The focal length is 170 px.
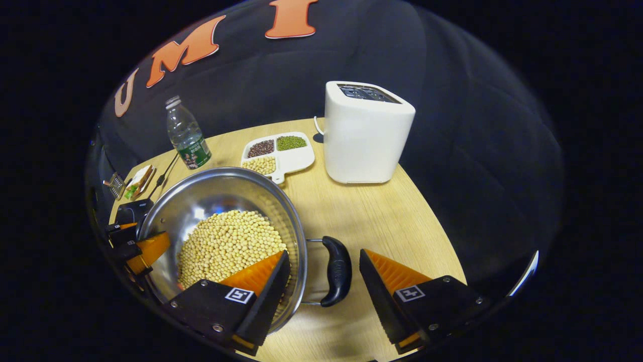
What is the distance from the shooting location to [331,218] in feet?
0.734

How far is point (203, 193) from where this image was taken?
0.190m

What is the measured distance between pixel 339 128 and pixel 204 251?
258 millimetres

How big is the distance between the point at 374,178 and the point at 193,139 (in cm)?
31.7

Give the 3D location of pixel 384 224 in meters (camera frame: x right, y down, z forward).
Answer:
(0.091, 0.066, 0.216)

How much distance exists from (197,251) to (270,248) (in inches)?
4.51

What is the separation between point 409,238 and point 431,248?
4.4cm

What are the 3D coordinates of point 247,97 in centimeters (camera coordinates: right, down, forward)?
(-24.7, -32.8, 41.8)

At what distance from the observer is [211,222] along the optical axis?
0.188m

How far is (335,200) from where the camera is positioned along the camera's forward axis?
24.7cm

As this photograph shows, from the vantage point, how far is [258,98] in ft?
1.419

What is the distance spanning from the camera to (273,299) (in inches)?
3.00

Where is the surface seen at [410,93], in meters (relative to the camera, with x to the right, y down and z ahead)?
(0.298, -0.348, 0.393)

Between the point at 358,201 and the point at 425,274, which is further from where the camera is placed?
the point at 358,201

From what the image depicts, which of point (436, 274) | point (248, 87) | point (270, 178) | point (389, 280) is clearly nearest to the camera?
point (389, 280)

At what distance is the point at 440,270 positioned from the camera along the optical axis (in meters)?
0.153

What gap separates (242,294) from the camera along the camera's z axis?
0.193ft

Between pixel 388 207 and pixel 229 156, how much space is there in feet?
1.195

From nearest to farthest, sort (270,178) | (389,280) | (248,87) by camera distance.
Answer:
(389,280)
(270,178)
(248,87)

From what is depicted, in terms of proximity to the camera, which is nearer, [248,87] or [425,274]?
[425,274]

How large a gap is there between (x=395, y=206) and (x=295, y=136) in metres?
0.283

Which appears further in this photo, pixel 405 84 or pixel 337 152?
pixel 405 84

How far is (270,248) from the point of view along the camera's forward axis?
16.7 centimetres
